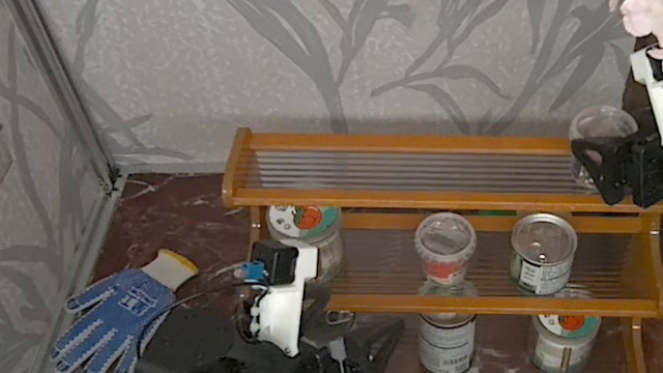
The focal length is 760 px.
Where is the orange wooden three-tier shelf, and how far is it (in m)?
(508, 276), 0.894 m
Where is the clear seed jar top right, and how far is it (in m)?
(594, 121), 0.801 m
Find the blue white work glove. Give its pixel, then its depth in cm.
(122, 307), 106.1 cm
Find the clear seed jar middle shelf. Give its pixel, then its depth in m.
(444, 239), 0.868 m
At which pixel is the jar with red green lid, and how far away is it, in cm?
(306, 226), 85.0 cm
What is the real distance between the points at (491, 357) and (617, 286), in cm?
20.2
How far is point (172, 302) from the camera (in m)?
1.062
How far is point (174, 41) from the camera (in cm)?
108.9
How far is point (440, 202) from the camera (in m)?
0.804
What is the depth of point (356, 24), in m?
1.075
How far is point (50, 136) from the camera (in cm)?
112.7
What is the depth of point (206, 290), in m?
1.091
